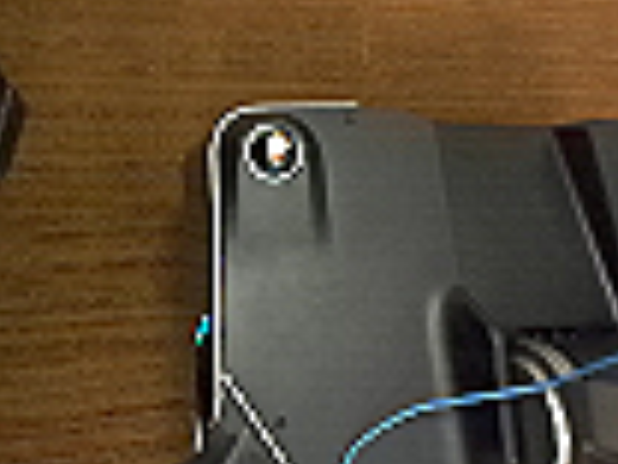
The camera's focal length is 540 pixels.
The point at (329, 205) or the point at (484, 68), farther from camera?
The point at (484, 68)
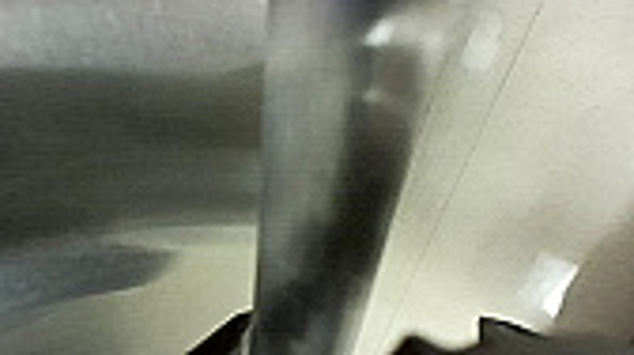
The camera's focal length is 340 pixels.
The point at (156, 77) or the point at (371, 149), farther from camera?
The point at (156, 77)
